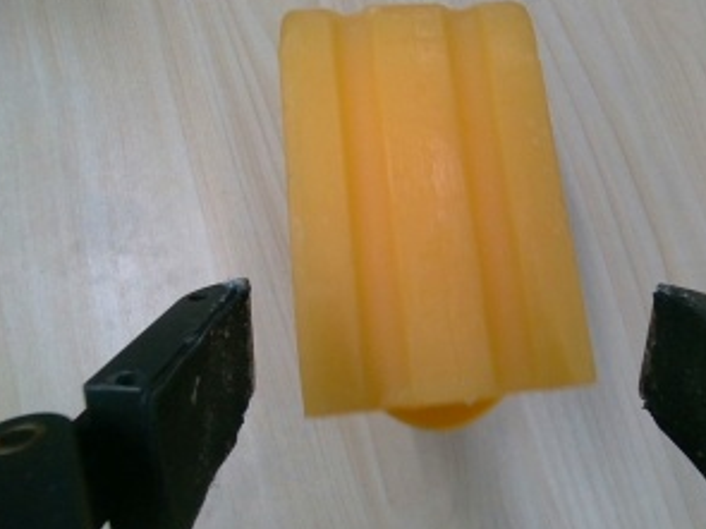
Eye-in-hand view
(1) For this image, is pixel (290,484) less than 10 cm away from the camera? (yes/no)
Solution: no
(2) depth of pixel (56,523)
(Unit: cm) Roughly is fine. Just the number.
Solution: 5
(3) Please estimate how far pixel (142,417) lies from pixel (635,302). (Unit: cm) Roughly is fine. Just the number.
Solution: 20
